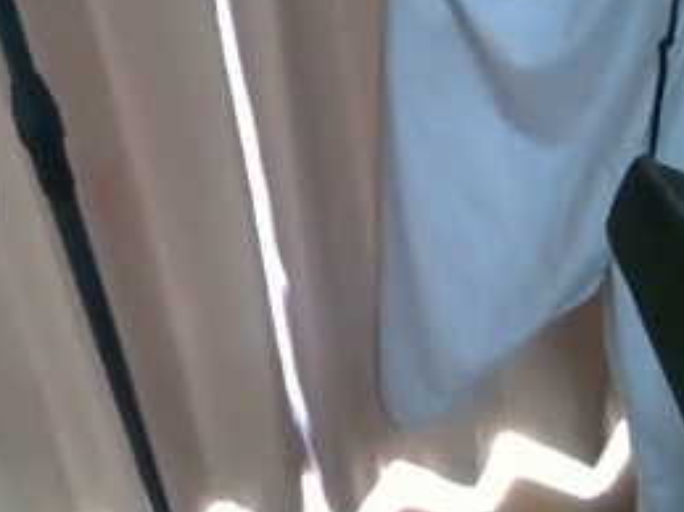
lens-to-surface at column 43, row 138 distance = 61 cm
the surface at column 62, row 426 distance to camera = 114 cm
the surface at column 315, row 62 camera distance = 84 cm
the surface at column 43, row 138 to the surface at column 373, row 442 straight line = 76 cm
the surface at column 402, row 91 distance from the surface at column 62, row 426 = 66 cm
